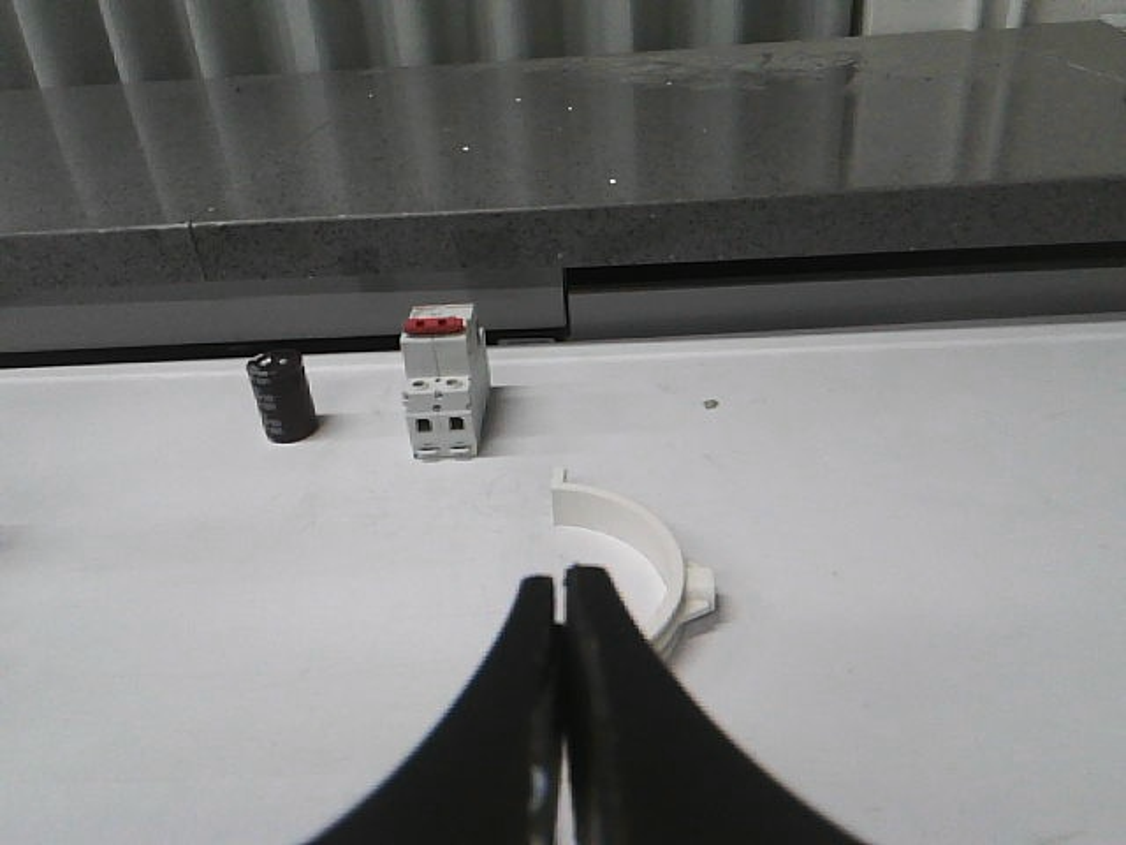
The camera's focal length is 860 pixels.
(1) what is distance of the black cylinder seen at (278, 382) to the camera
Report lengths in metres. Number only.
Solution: 0.47
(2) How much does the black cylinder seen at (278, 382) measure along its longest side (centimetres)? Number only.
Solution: 5
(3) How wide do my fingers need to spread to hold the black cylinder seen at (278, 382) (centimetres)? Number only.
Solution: 3
